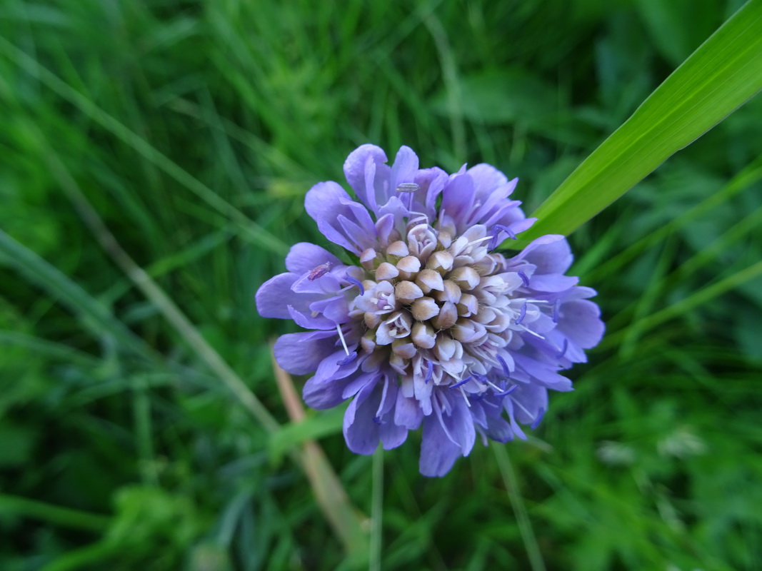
Report the depth value at the flower center. Use a full sentence.
The distance from the camera to the flower center comes out to 6.9 cm.
The purple petal located at (x=363, y=420) is how far from the camera? Use a full sentence.
Along the camera's viewing axis, the purple petal located at (x=363, y=420) is 7.0 cm out.
Depth reading at the surface at (x=440, y=309)? Use a full sentence.
In this image, the depth of the surface at (x=440, y=309) is roughly 6.9 cm.
Checking: how far is the surface at (x=618, y=143) from my camera right now? Use a full sentence.
The estimated depth of the surface at (x=618, y=143) from the camera is 6.4 cm.
distance the purple petal located at (x=363, y=420) and the surface at (x=618, y=143)
Use a full sentence.
The purple petal located at (x=363, y=420) and the surface at (x=618, y=143) are 3.3 cm apart.
distance from camera to the surface at (x=484, y=300)? Use a full sentence.
The range from the camera to the surface at (x=484, y=300) is 7.0 cm.
